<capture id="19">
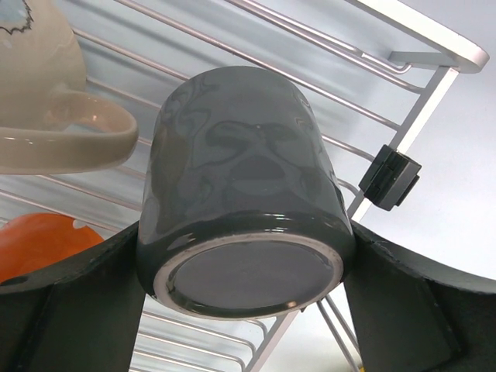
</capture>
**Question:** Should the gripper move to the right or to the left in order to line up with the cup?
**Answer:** left

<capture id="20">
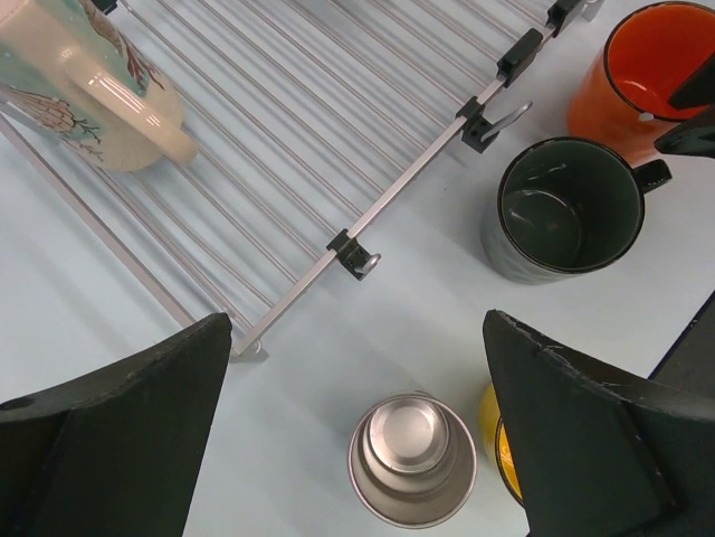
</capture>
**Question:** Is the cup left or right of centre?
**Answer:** left

